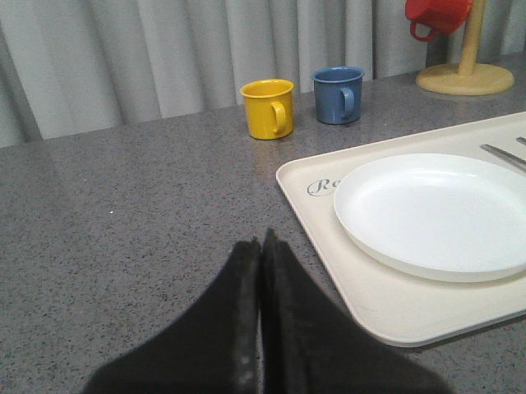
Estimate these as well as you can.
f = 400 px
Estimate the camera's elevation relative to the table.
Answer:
0.238 m
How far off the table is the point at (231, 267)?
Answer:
0.169 m
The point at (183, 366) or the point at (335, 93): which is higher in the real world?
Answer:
the point at (183, 366)
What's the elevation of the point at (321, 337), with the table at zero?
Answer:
0.179 m
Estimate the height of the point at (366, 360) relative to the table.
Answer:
0.181 m
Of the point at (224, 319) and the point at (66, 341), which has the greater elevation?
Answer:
the point at (224, 319)
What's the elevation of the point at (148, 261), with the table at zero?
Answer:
0.000 m
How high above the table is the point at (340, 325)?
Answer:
0.176 m
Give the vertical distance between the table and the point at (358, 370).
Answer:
0.182 m
